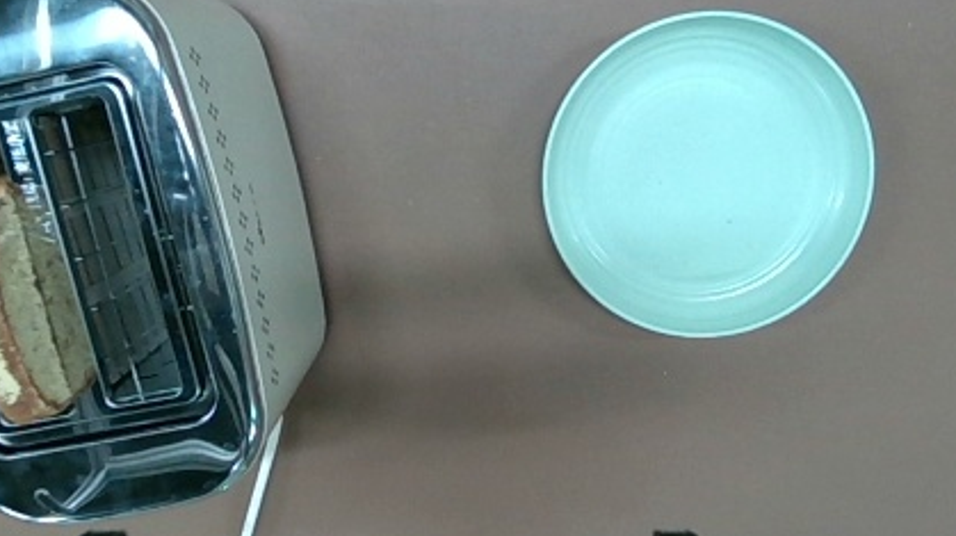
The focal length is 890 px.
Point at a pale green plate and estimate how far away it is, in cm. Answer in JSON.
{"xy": [708, 158], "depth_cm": 54.6}
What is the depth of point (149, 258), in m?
0.390
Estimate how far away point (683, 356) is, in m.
0.575
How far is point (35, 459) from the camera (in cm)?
40.6
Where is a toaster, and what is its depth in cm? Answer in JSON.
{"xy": [126, 103], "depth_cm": 37.8}
